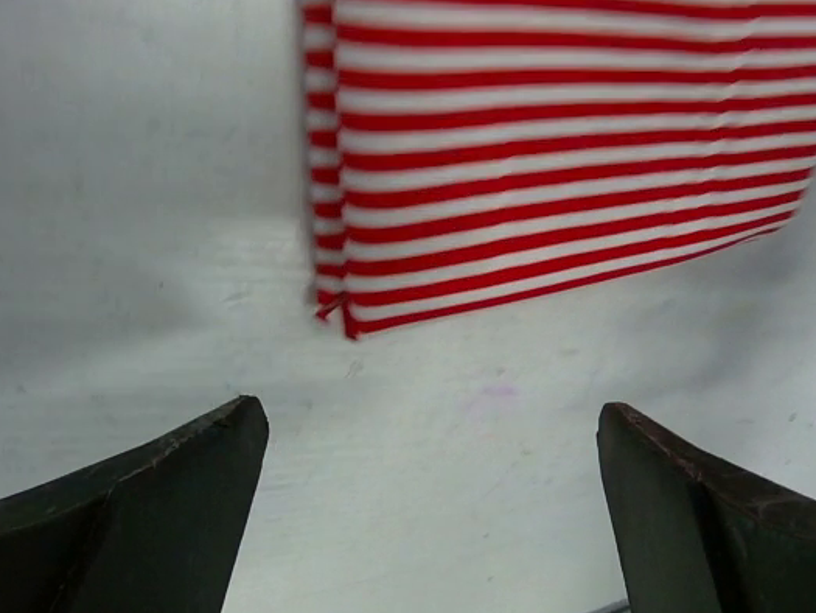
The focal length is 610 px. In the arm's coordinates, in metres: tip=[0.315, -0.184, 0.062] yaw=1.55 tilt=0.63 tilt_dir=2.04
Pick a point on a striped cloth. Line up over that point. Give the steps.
Striped cloth: at (532, 131)
Where the gripper would land: (355, 335)
Offset right in the image: about 0.059 m
Offset up in the image: about 0.050 m
Image right, in the arm's axes = (cos(yaw), sin(yaw)) = (cos(1.55), sin(1.55)) = (0.021, 1.000)
Image up, in the arm's axes = (-sin(yaw), cos(yaw)) = (-1.000, 0.021)
Move = offset right * image right + offset up * image up = 0.059 * (0.021, 1.000) + 0.050 * (-1.000, 0.021) = (-0.049, 0.060) m
Goal = tip + move = (0.315, -0.184) + (-0.049, 0.060) = (0.266, -0.124) m
Distance to move = sqrt((-0.049)^2 + 0.060^2) = 0.077 m
Lined up to begin with (within 0.02 m)? 0.077 >= 0.02, so no
